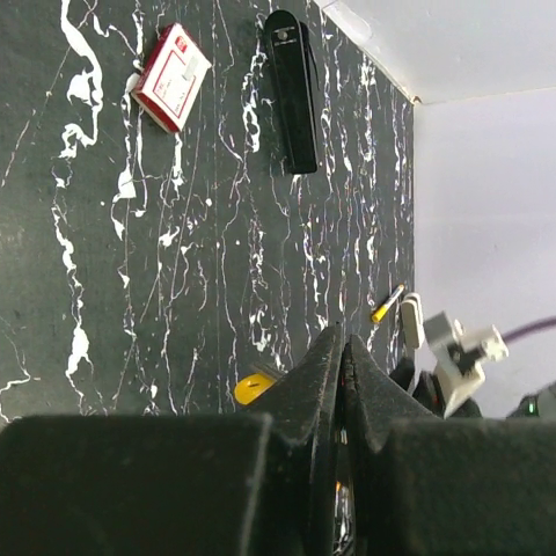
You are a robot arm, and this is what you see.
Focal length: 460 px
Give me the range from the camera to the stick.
18.0 inches

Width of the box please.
1.6 inches

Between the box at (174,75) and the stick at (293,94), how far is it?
6.2 inches

